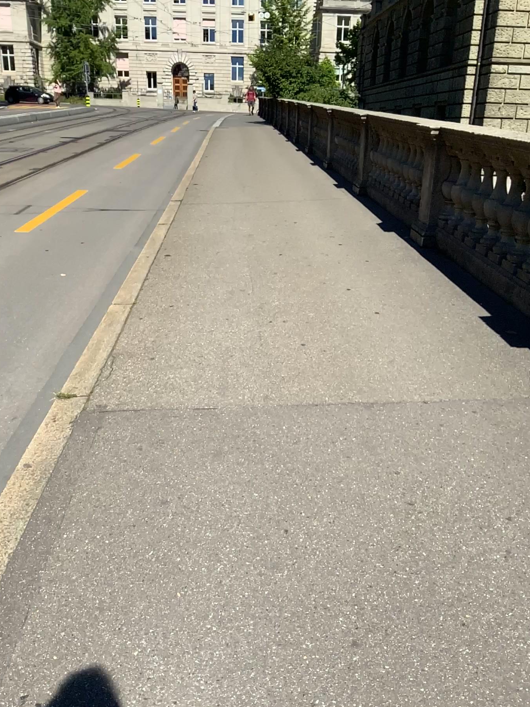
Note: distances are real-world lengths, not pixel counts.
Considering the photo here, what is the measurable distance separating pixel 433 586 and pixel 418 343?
192 cm

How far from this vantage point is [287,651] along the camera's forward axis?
5.33ft

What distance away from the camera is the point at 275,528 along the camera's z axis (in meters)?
2.09

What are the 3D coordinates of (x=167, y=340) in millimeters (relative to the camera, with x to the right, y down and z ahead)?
(-563, -73, 3603)

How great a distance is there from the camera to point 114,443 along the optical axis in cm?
259

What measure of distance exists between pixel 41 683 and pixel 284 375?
190cm

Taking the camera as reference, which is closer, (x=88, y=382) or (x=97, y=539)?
(x=97, y=539)

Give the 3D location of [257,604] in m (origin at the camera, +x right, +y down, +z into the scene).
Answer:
(-0.02, 0.71, 1.77)

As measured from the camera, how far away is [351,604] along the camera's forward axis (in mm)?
1775

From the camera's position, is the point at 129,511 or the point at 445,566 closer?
the point at 445,566

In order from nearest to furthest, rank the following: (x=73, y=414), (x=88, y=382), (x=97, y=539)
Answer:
(x=97, y=539), (x=73, y=414), (x=88, y=382)

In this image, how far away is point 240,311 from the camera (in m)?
4.02

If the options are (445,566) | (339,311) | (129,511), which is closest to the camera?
(445,566)

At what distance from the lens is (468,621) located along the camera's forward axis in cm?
171

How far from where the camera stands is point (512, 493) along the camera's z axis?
2.26 metres

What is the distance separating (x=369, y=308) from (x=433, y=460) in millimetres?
1772

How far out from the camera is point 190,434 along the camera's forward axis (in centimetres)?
265

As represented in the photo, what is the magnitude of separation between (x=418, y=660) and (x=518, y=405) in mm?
1622

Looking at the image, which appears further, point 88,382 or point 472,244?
point 472,244

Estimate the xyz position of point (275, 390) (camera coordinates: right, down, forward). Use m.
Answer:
(0.05, 0.18, 3.04)

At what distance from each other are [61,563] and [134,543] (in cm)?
23

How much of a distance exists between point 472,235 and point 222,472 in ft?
11.1

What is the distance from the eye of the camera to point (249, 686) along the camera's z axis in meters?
1.53
